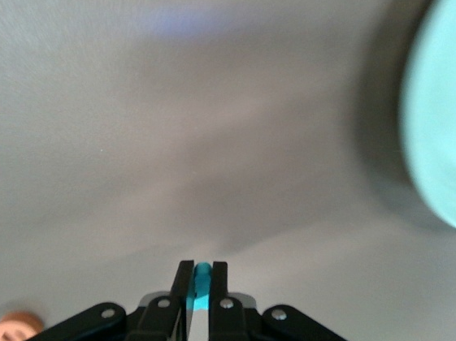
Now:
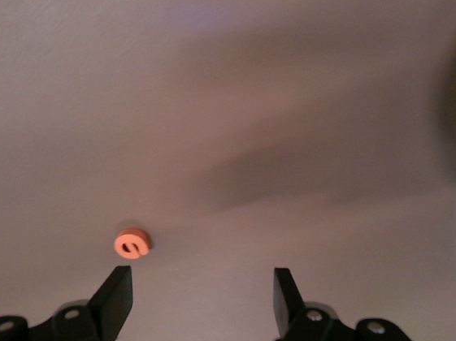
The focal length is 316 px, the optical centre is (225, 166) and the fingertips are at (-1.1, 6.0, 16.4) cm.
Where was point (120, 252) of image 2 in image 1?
out of view
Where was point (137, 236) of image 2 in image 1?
[24, 321]
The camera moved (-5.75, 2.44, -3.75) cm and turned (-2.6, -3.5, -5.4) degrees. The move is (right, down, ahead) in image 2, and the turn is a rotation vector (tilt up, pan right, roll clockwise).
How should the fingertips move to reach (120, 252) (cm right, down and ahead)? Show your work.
Same point in image 1: out of view, so can't triangulate
Depth ≈ 24.8 cm
Right of the camera = (x - centre x) · depth / focal length = (120 - 225) · 24.8 / 316 = -8.2 cm
Down from the camera = (y - centre y) · depth / focal length = (252 - 166) · 24.8 / 316 = 6.7 cm
From the fingertips = (right, down, depth) - fingertips = (-8.2, 6.7, 24.8) - (-1.1, 6.0, 16.4) = (-7.1, 0.7, 8.4) cm
Would closing now pinch that exact spot? no
